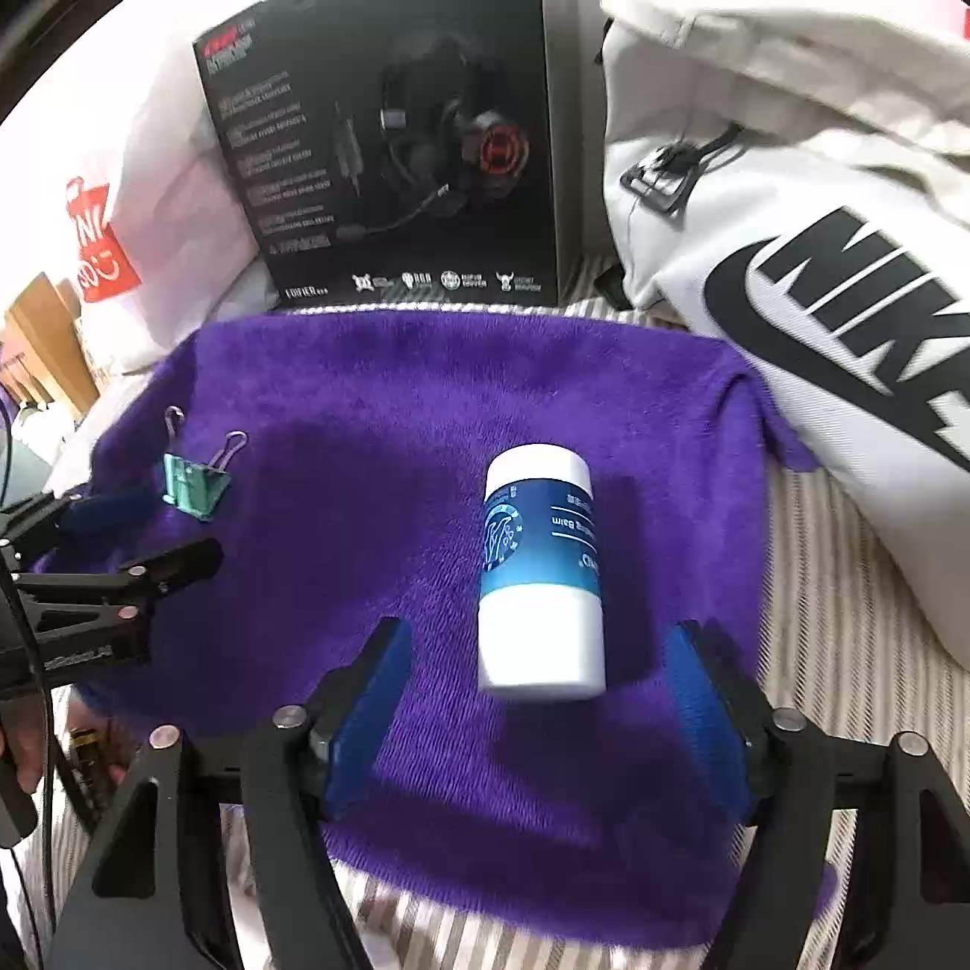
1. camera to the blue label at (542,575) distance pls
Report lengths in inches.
About 4.8 in
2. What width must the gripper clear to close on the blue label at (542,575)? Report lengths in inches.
About 1.3 in
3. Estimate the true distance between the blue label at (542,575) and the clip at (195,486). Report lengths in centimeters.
About 17.8 cm
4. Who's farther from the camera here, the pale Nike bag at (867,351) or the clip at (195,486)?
The clip
